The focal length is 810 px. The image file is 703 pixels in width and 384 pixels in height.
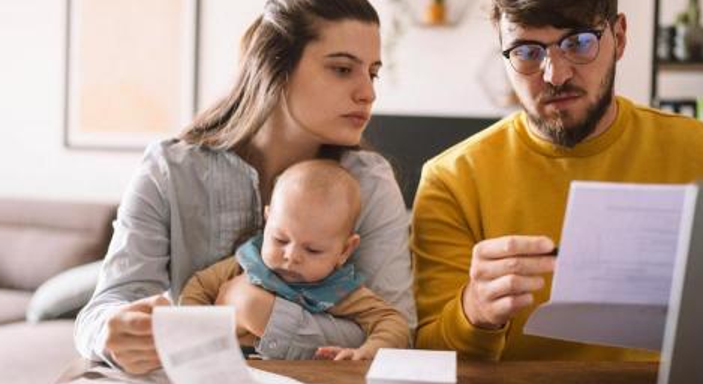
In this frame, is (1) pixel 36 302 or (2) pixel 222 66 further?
(2) pixel 222 66

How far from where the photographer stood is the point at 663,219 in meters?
0.77

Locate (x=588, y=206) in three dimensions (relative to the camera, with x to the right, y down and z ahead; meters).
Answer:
(0.23, 0.01, 0.78)

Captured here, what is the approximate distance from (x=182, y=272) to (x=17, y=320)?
223 cm

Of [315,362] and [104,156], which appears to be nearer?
[315,362]

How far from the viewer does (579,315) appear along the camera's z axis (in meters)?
0.91

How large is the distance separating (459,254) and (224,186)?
46 centimetres

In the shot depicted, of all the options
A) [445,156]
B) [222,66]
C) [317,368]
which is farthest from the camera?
[222,66]

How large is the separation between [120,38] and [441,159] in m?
3.06

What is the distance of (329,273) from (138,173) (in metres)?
0.40

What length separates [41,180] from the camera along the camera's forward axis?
14.9 feet

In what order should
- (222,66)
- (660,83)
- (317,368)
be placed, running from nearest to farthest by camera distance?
(317,368), (660,83), (222,66)

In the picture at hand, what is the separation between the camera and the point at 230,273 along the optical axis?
4.85 feet

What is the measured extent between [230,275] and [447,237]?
1.36ft

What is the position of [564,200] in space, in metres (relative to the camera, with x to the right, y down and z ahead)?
(0.41, 0.02, 1.54)

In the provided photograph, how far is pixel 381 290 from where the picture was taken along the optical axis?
146 centimetres

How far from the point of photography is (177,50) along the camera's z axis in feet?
13.7

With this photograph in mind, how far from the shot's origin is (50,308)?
9.91ft

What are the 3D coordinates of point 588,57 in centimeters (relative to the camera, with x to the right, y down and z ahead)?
(43, -24, 144)

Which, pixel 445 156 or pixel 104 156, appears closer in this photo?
pixel 445 156

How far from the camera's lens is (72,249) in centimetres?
380

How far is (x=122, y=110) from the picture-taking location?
170 inches

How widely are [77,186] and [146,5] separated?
1049 millimetres
